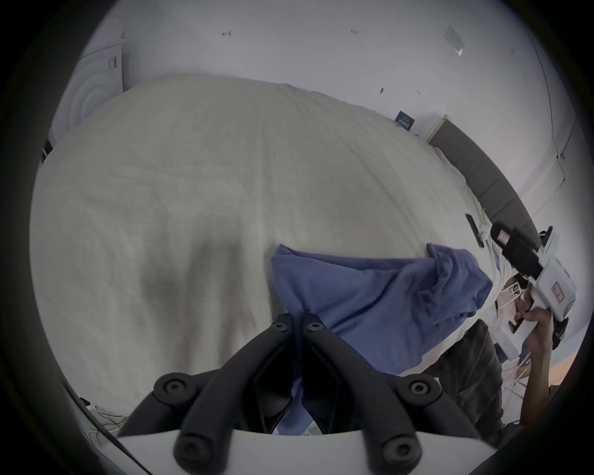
Under 50 cm from the camera, point column 246, row 169? Format: JSON Answer: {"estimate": true}
Under 40 cm from the camera, point column 357, row 209? Format: JSON Answer: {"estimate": true}
Under 40 cm from the camera, point column 390, row 242? Format: JSON Answer: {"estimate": true}
Under 9.8 cm from the camera, point column 193, row 233? Format: JSON Answer: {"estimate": false}
